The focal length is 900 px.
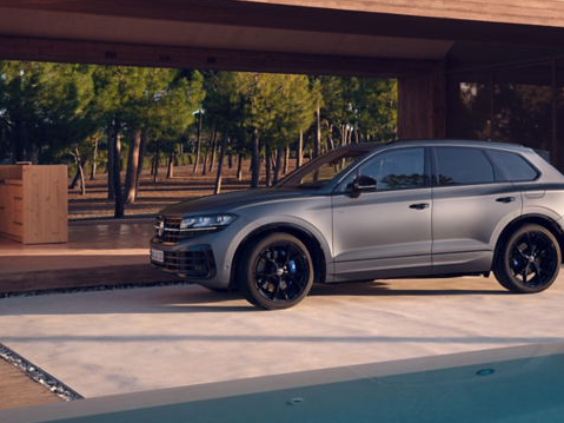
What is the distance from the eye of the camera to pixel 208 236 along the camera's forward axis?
873 cm

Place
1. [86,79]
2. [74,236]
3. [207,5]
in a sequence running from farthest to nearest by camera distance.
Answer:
[86,79] > [74,236] > [207,5]

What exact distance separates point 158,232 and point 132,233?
710 centimetres

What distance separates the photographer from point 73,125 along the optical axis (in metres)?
29.8

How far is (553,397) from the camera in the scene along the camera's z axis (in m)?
5.49

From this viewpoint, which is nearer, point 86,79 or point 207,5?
point 207,5

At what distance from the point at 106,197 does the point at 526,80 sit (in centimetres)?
3710

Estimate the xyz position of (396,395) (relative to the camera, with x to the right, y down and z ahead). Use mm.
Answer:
(714, 1149, 5603)

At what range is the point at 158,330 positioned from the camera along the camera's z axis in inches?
313

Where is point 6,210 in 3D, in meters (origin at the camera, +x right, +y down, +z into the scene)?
(-4.87, -0.02, 16.16)

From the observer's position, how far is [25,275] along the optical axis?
33.6ft

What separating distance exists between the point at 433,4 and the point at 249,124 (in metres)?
26.5

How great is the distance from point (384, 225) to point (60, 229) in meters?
7.52

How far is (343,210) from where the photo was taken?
29.7ft

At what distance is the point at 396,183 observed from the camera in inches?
372

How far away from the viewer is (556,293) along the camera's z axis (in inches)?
389

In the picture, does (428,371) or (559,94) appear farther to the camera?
(559,94)

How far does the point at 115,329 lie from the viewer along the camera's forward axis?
8010mm

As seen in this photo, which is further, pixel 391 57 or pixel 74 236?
pixel 391 57

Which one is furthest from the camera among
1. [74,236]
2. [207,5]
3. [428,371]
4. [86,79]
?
[86,79]

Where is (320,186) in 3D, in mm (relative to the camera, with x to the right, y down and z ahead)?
(400, -254, 9258)

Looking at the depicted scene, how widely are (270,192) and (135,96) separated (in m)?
20.9

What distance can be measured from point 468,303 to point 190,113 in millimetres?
24497
